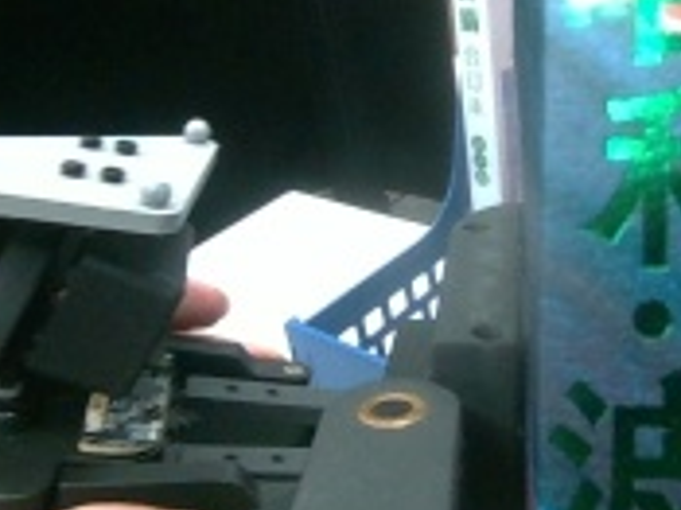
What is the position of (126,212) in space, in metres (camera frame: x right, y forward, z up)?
(-0.036, 0.158, 0.008)

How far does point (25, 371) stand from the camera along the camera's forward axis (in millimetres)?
177

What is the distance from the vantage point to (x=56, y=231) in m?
0.17

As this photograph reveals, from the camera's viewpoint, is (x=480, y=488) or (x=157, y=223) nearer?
(x=480, y=488)

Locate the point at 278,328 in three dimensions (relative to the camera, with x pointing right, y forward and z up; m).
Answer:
(-0.035, 0.542, -0.045)

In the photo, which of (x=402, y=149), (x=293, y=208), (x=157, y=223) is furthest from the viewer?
(x=402, y=149)

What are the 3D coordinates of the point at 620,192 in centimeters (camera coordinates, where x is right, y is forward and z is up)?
(2.1, 6.2, 0.5)

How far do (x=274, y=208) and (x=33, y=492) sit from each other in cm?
52.7

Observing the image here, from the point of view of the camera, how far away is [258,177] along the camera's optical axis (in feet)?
5.67

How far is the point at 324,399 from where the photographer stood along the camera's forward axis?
0.23 meters

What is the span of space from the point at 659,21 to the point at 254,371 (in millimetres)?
184

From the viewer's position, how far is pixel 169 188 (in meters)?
0.16

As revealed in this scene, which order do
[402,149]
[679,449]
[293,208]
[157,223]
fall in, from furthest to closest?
[402,149], [293,208], [157,223], [679,449]

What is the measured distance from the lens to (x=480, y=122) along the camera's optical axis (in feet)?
1.05

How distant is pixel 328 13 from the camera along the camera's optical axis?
62.11 inches

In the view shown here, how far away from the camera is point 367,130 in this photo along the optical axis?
1.72 m

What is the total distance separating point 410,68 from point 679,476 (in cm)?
158.1

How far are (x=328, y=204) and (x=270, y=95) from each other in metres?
1.05

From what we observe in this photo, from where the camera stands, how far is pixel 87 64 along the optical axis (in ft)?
4.63

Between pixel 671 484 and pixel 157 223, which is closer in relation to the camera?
pixel 671 484

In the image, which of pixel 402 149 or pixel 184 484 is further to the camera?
pixel 402 149

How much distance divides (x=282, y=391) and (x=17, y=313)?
3.09 inches
